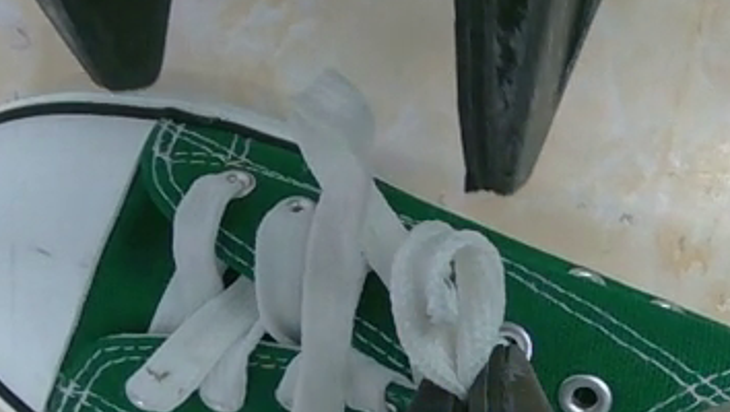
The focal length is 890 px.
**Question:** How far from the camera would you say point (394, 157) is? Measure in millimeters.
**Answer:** 237 millimeters

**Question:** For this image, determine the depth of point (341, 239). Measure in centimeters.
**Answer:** 15.9 centimeters

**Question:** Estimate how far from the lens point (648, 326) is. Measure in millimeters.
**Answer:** 152 millimeters

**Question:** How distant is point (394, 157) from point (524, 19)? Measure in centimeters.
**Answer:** 14.4 centimeters

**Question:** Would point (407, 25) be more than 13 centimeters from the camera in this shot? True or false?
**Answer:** true

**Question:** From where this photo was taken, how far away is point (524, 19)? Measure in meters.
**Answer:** 0.093 meters

